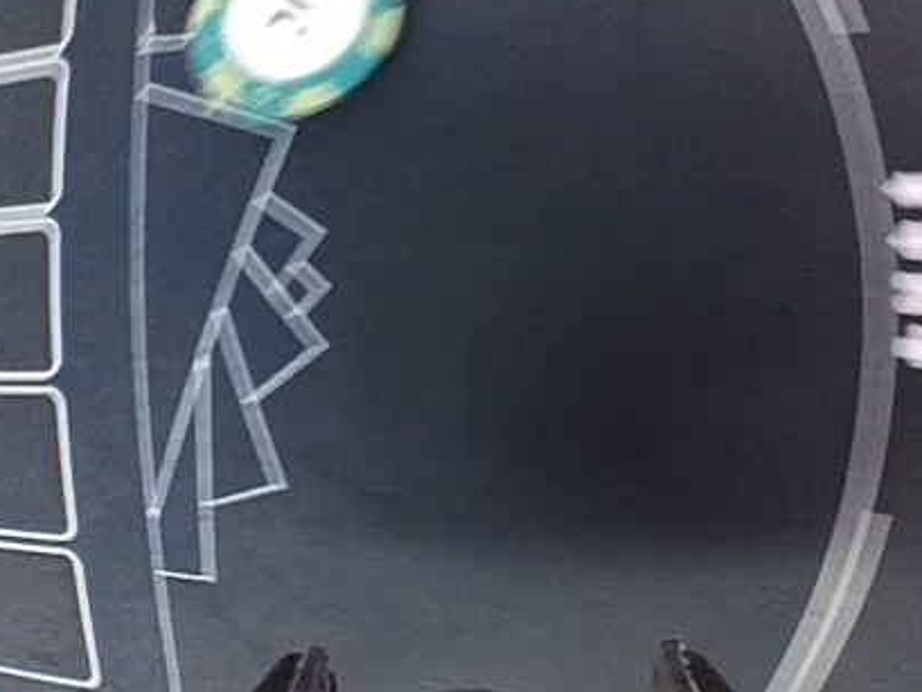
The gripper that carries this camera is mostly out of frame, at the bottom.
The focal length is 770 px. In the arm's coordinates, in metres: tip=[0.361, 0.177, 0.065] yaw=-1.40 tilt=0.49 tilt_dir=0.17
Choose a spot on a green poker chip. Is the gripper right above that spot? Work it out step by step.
Green poker chip: at (296, 16)
Going straight down, the gripper lands at: (492, 579)
Error right in the image ≈ -0.037 m
Error up in the image ≈ 0.108 m
Image right, in the arm's axes = (cos(yaw), sin(yaw)) = (cos(-1.40), sin(-1.40)) = (0.170, -0.985)
Image up, in the arm's axes = (-sin(yaw), cos(yaw)) = (0.985, 0.170)
Move = error right × image right + error up × image up = -0.037 × (0.170, -0.985) + 0.108 × (0.985, 0.170) = (0.100, 0.055) m
Target = tip + move = (0.361, 0.177) + (0.100, 0.055) = (0.461, 0.232) m
Distance to move = √(0.100² + 0.055²) = 0.114 m
Lined up (within 0.02 m)? 0.114 ≥ 0.02, so no
